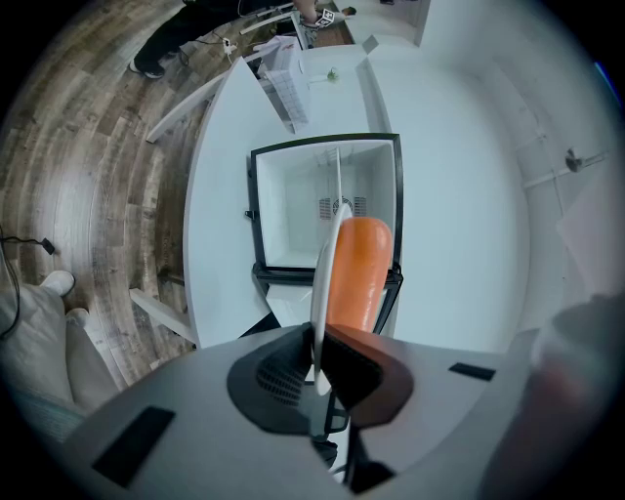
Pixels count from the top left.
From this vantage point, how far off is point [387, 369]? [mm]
The depth is 49 mm.
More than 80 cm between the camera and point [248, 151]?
No.
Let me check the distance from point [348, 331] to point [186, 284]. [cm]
I'd say 35 cm.
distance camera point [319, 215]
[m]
Roughly 0.62 m from the viewpoint.
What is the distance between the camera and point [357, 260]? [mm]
Approximately 110 mm.
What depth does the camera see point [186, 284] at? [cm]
26 cm or so.
